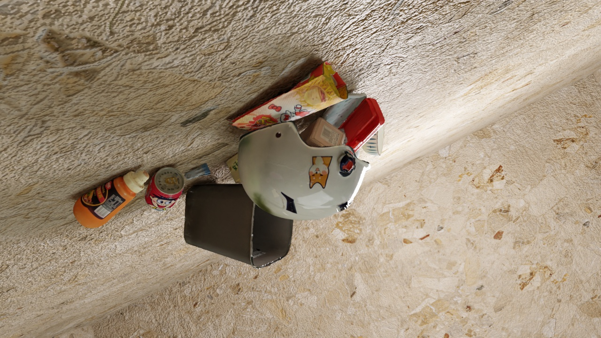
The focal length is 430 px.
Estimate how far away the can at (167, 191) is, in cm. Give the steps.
Endpoints: (174, 167), (156, 209)
Real span ≈ 9.3 cm
Span in pixels = √((174 - 156)² + (209 - 167)²) = 46 px
Distance = focal length · real span / span in pixels = 430 · 9.3 / 46 = 86.9 cm
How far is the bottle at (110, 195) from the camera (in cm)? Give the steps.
Endpoints: (76, 219), (149, 175)
Real span ≈ 15.9 cm
Span in pixels = √((149 - 76)² + (219 - 175)²) = 85 px
Distance = focal length · real span / span in pixels = 430 · 15.9 / 85 = 80.4 cm
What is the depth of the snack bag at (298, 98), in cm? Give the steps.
Endpoints: (236, 126), (332, 66)
Real span ≈ 20.8 cm
Span in pixels = √((332 - 236)² + (126 - 66)²) = 113 px
Distance = focal length · real span / span in pixels = 430 · 20.8 / 113 = 79.2 cm
